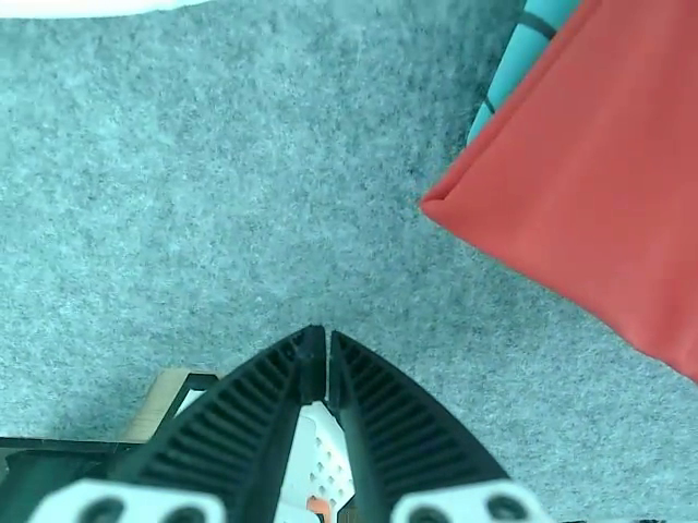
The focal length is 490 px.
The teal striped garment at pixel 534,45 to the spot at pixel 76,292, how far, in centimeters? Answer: About 21.2 centimeters.
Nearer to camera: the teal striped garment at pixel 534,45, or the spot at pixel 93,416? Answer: The teal striped garment at pixel 534,45.
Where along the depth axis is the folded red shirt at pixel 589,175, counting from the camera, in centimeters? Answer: About 14.5 centimeters.
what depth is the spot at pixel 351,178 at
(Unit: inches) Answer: About 7.7 inches.
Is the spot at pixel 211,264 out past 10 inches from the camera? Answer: No.
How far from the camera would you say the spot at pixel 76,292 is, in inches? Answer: About 8.9 inches.
